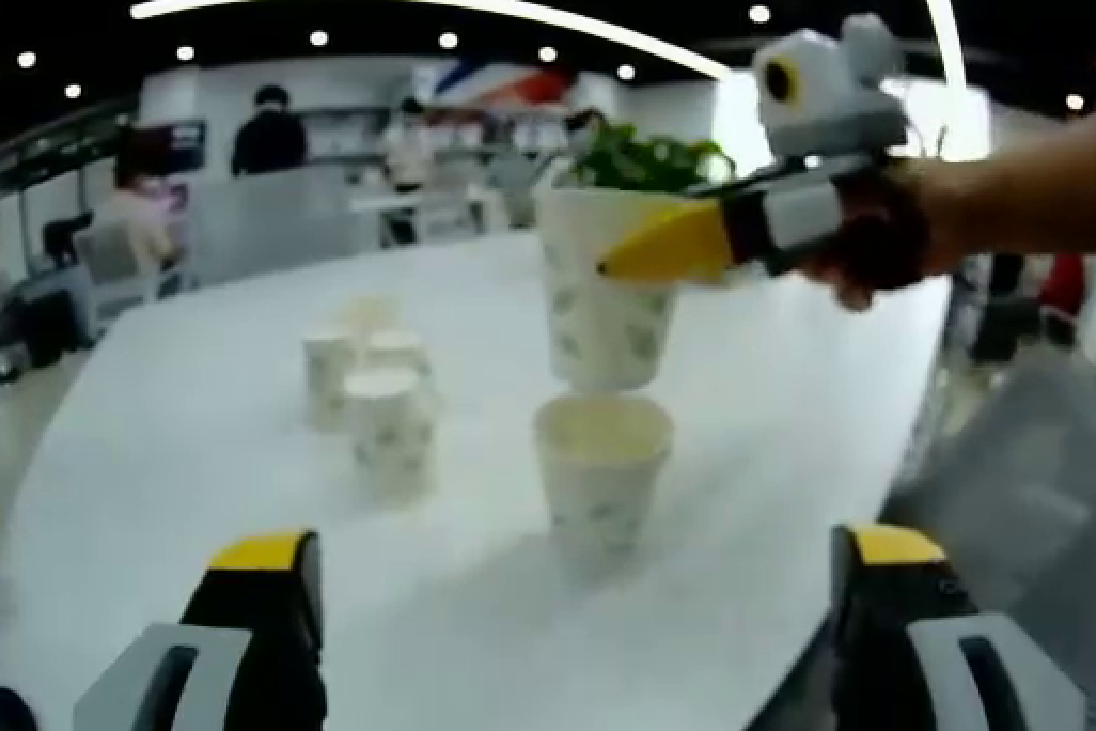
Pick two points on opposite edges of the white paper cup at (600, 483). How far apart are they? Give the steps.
True size ≈ 5.4 cm
Edges: (543, 483), (654, 483)
Size in pixels = 654 - 543 = 111 px
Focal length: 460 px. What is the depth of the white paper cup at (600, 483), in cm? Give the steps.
Depth = focal length * true size / size in pixels = 460 * 5.4 / 111 = 22.4 cm
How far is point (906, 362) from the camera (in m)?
0.504
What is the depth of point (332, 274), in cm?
93.0
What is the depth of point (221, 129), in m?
3.279
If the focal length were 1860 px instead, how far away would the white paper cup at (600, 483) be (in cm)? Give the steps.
Depth = focal length * true size / size in pixels = 1860 * 5.4 / 111 = 90.5 cm
